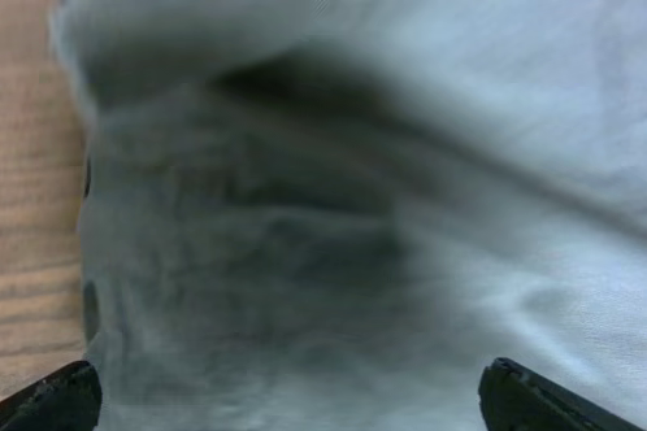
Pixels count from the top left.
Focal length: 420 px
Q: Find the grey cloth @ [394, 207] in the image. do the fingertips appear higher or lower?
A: Lower
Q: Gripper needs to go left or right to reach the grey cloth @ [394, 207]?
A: Right
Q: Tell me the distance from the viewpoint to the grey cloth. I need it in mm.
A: 158 mm
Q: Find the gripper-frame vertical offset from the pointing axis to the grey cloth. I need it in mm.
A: 12 mm up
